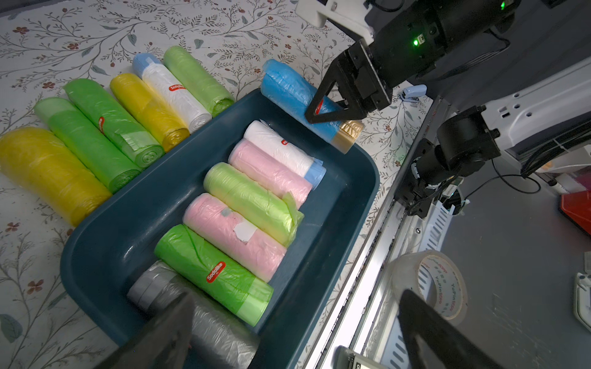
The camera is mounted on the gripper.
Should the robot shift its gripper right or left to make more space between the gripper and the pink roll @ (210, 218)?

right

For the tape roll @ (411, 265), the stationary target, which direction must the pink roll @ (210, 218) be moved horizontally in the image?

right

Hey, the gripper's getting a bit close to the dark teal storage box @ (107, 255) — which way should it scoot sideways to line up?

left

